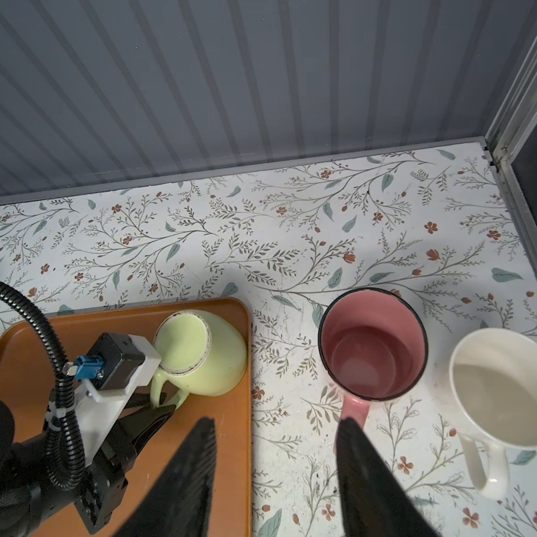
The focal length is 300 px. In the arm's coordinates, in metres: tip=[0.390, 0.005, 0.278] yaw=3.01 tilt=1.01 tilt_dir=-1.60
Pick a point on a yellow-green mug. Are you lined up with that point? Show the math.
Yellow-green mug: at (198, 343)
Going straight down, the gripper lands at: (319, 451)
Offset right in the image ≈ -0.104 m
Offset up in the image ≈ 0.079 m
Image right, in the arm's axes = (cos(yaw), sin(yaw)) = (cos(3.01), sin(3.01)) = (-0.991, 0.131)
Image up, in the arm's axes = (-sin(yaw), cos(yaw)) = (-0.131, -0.991)
Move = offset right · image right + offset up · image up = -0.104 · (-0.991, 0.131) + 0.079 · (-0.131, -0.991) = (0.093, -0.092) m
Target = tip + move = (0.390, 0.005) + (0.093, -0.092) = (0.483, -0.087) m
Length of the move = √(0.093² + (-0.092)²) = 0.131 m
Lined up (within 0.02 m)? 0.131 ≥ 0.02, so no
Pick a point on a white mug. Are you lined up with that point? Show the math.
White mug: at (505, 364)
Going straight down, the gripper lands at: (319, 451)
Offset right in the image ≈ 0.178 m
Offset up in the image ≈ 0.065 m
Image right, in the arm's axes = (cos(yaw), sin(yaw)) = (cos(3.01), sin(3.01)) = (-0.991, 0.131)
Image up, in the arm's axes = (-sin(yaw), cos(yaw)) = (-0.131, -0.991)
Move = offset right · image right + offset up · image up = 0.178 · (-0.991, 0.131) + 0.065 · (-0.131, -0.991) = (-0.185, -0.041) m
Target = tip + move = (0.390, 0.005) + (-0.185, -0.041) = (0.205, -0.036) m
Length of the move = √((-0.185)² + (-0.041)²) = 0.189 m
Lined up (within 0.02 m)? 0.189 ≥ 0.02, so no
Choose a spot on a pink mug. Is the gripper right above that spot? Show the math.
Pink mug: at (374, 347)
Going straight down, the gripper lands at: (319, 451)
Offset right in the image ≈ 0.069 m
Offset up in the image ≈ 0.096 m
Image right, in the arm's axes = (cos(yaw), sin(yaw)) = (cos(3.01), sin(3.01)) = (-0.991, 0.131)
Image up, in the arm's axes = (-sin(yaw), cos(yaw)) = (-0.131, -0.991)
Move = offset right · image right + offset up · image up = 0.069 · (-0.991, 0.131) + 0.096 · (-0.131, -0.991) = (-0.081, -0.086) m
Target = tip + move = (0.390, 0.005) + (-0.081, -0.086) = (0.309, -0.081) m
Length of the move = √((-0.081)² + (-0.086)²) = 0.118 m
Lined up (within 0.02 m)? 0.118 ≥ 0.02, so no
